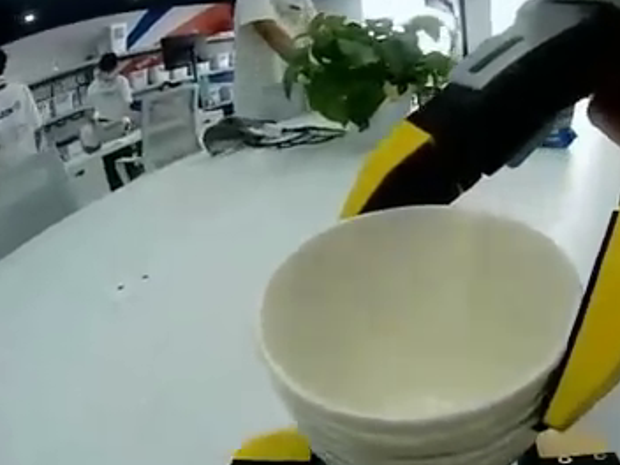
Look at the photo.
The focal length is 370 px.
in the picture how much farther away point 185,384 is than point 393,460 18.5 cm
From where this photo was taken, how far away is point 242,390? 23.6 cm
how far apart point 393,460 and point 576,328 4.5 cm
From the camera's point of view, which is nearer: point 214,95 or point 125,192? Point 125,192
